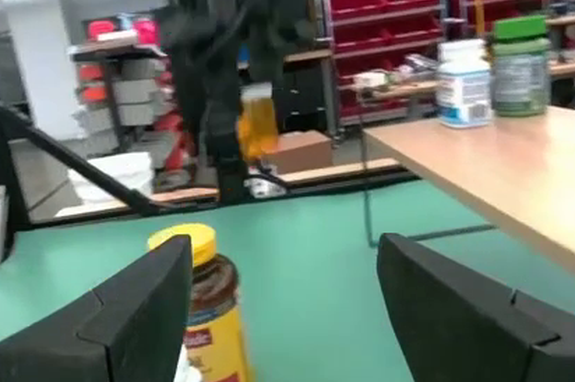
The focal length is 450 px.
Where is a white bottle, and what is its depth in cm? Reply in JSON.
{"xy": [464, 73], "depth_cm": 41.0}
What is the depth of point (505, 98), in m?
0.440
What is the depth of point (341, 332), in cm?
39.6
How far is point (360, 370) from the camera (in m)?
0.348
